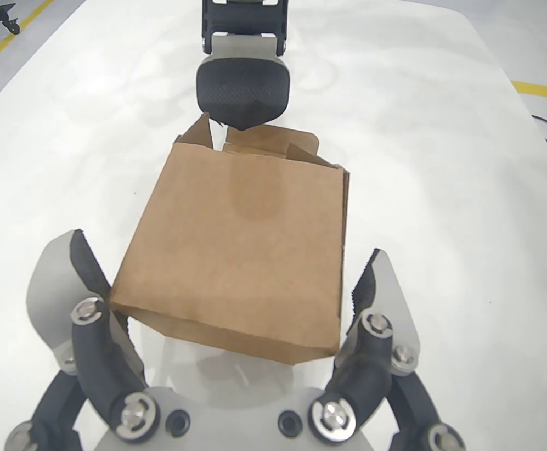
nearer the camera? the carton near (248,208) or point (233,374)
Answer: The carton near (248,208)
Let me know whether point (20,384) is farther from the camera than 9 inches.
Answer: No
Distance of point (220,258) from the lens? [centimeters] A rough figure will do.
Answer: 9 centimeters
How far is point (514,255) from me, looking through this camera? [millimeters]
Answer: 210 millimeters
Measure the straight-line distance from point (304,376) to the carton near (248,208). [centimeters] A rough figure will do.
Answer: 11 centimeters
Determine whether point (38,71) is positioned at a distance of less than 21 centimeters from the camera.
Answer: No
